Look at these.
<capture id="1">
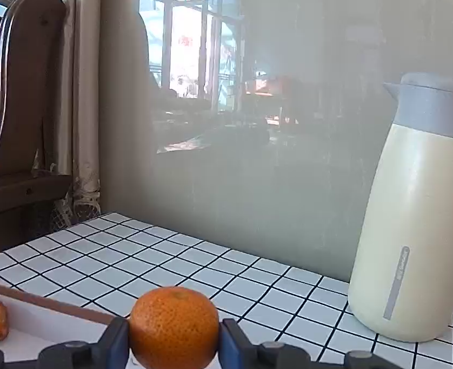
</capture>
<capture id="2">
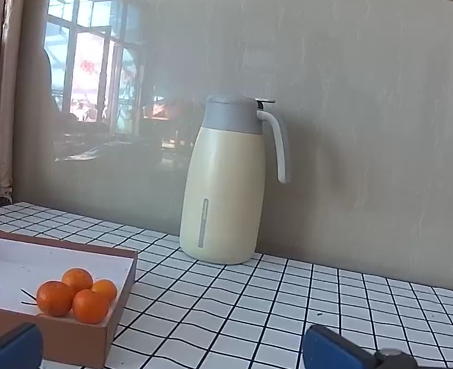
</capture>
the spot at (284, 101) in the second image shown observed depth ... 74.0 cm
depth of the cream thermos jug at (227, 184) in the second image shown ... 63.4 cm
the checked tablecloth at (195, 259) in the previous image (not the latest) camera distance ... 53.7 cm
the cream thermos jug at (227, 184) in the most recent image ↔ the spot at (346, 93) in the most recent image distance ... 28.8 cm
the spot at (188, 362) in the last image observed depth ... 36.4 cm
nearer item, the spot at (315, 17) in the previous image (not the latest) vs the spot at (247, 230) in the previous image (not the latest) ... the spot at (315, 17) in the previous image (not the latest)
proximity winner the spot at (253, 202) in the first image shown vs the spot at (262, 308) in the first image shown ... the spot at (262, 308) in the first image shown
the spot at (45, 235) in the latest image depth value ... 65.9 cm
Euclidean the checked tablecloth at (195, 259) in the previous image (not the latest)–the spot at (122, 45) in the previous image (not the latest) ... 40.1 cm
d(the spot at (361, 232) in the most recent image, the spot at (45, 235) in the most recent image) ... 57.4 cm
